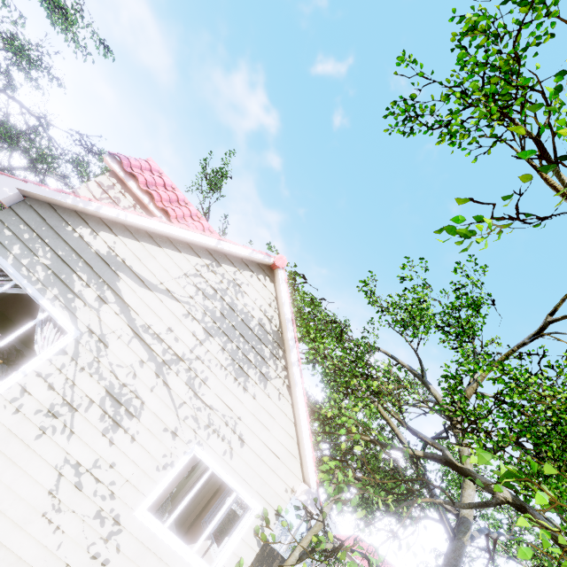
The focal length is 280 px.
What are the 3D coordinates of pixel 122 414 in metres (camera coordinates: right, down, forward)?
(-2.95, 2.39, 5.20)

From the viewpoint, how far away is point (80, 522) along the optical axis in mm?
4652

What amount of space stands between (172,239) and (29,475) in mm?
4637

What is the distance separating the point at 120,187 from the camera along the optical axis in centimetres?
638

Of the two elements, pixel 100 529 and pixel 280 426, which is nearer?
pixel 100 529

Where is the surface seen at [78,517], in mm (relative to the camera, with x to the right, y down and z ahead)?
(-3366, 3845, 4652)

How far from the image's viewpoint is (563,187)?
560cm

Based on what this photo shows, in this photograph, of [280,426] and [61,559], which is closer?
[61,559]

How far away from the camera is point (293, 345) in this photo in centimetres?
669

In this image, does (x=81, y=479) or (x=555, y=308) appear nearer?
(x=81, y=479)

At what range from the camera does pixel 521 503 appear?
579cm

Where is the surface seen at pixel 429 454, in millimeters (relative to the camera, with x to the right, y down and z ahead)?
(3558, 4164, 6922)

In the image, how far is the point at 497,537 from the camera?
17.0 m

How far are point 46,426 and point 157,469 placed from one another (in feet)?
6.54

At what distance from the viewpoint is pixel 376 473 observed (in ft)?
46.1

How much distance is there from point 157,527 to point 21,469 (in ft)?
8.01

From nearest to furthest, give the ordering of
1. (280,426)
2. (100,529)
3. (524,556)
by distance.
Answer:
(524,556), (100,529), (280,426)

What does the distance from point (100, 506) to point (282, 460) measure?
341cm

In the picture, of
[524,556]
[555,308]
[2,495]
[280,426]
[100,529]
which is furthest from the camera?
[555,308]

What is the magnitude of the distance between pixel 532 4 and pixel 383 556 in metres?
10.6

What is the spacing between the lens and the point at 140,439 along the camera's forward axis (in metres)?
5.23

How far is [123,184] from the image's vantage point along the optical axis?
253 inches

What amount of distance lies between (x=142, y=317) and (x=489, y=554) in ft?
77.9
